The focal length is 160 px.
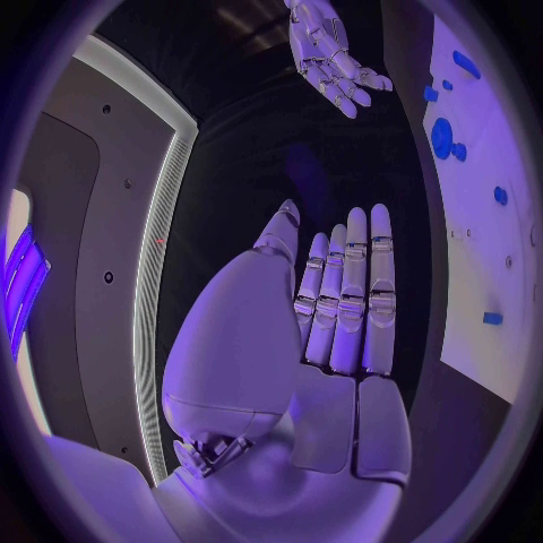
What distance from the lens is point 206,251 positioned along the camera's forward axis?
36.45 inches

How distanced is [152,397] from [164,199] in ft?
4.98

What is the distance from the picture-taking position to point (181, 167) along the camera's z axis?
1.35m

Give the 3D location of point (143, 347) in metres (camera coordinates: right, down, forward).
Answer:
(-1.192, 0.551, 1.013)

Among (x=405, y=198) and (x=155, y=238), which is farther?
(x=155, y=238)

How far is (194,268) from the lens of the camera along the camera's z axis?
979mm

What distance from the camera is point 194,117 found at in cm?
136.5

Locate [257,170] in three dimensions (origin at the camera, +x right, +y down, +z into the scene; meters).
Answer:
(-0.098, -0.459, 0.790)

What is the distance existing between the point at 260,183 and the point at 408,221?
69.8 cm

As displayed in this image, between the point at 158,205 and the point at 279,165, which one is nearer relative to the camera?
the point at 279,165

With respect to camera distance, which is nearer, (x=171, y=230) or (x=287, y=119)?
(x=287, y=119)

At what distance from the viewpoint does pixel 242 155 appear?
0.88m

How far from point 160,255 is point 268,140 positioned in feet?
4.17

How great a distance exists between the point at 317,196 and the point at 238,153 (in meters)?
0.65

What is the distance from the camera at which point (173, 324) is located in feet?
3.48

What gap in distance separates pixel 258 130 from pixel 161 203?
3.673 feet

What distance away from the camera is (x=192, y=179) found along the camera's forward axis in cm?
119.7

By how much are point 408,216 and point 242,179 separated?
2.782ft

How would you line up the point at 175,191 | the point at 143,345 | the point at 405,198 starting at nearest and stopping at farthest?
the point at 405,198 → the point at 143,345 → the point at 175,191

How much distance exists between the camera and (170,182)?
1277 millimetres

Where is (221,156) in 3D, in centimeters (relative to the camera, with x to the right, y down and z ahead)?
(-41.0, -70.5, 100.4)

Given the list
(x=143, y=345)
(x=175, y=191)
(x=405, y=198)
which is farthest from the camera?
(x=175, y=191)

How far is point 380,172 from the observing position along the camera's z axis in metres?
0.48
